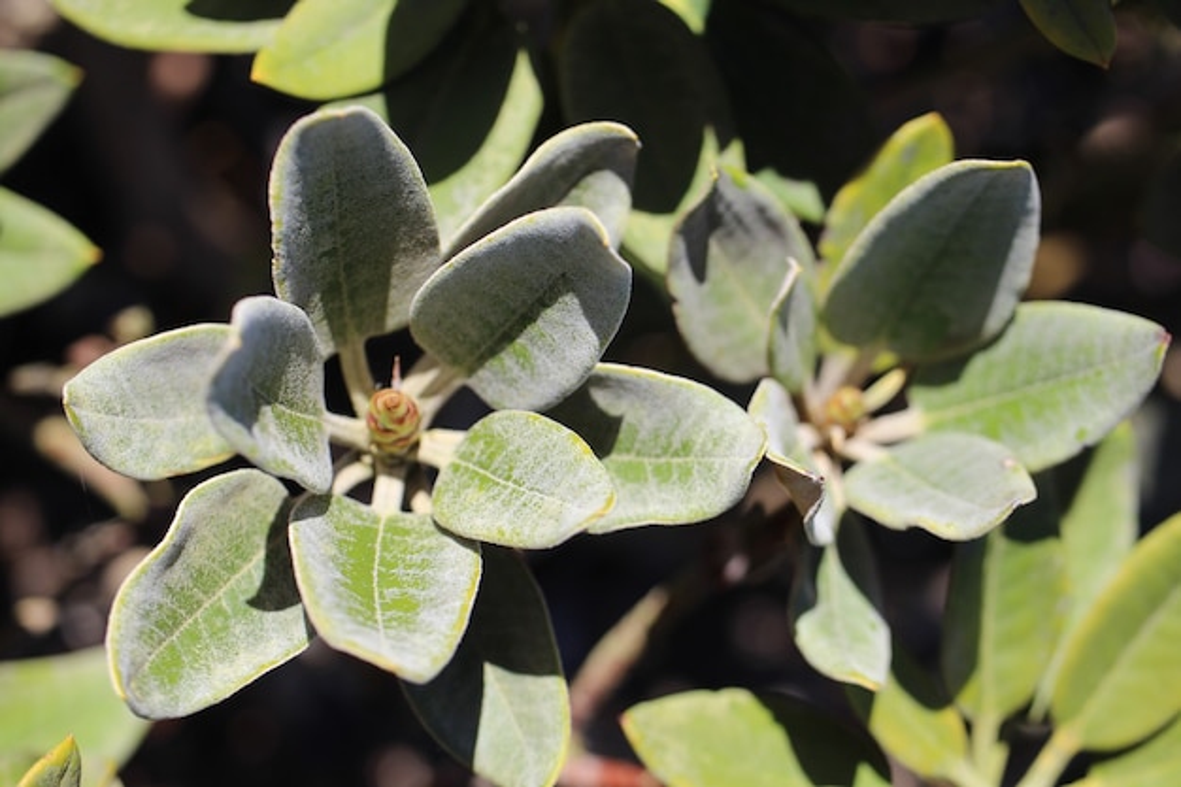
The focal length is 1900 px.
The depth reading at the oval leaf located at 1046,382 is 20.1 inches.
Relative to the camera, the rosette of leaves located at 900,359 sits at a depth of 21.1 inches.
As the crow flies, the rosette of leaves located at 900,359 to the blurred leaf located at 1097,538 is 3.6 inches.
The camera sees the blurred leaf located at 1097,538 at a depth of 22.4 inches.
